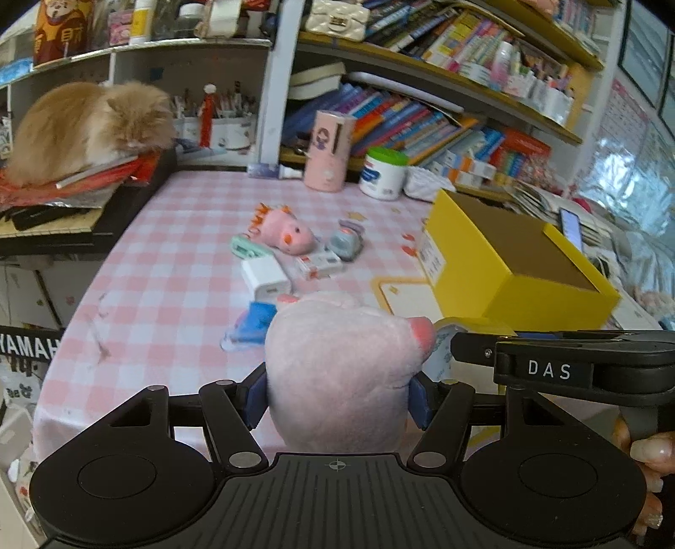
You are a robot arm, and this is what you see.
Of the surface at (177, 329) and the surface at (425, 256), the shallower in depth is the surface at (177, 329).
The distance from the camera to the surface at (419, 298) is 42 cm.
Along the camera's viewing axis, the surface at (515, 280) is 28 cm out.
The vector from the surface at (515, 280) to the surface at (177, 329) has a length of 35 cm.
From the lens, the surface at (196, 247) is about 41 cm away.
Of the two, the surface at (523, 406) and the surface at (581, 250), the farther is the surface at (581, 250).
